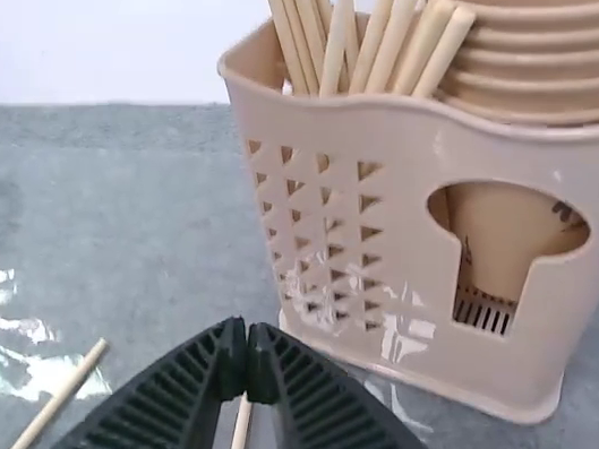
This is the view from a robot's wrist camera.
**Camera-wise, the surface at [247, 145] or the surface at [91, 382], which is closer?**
Of the surface at [247, 145] and the surface at [91, 382], the lower depth value goes to the surface at [247, 145].

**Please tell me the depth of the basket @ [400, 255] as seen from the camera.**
Relative to the camera, the basket @ [400, 255] sits at a depth of 20.0 centimeters.

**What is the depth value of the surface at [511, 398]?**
Measured from the camera, the surface at [511, 398] is 23.2 centimeters away.

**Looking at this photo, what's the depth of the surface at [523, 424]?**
The z-distance from the camera to the surface at [523, 424] is 23.7 centimeters.

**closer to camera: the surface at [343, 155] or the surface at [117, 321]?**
Of the surface at [117, 321] and the surface at [343, 155], the one nearer the lens is the surface at [343, 155].

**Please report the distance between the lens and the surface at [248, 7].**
The distance from the camera to the surface at [248, 7] is 44.6 centimeters.

